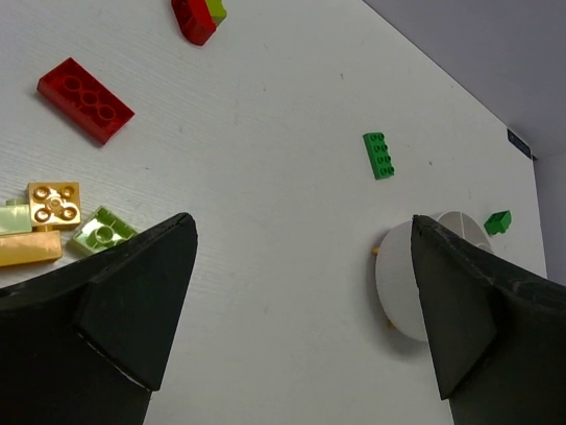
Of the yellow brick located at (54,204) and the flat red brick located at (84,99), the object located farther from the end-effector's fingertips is the flat red brick.
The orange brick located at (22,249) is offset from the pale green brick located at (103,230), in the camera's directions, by 31 millimeters left, 7 millimeters down and 43 millimeters back.
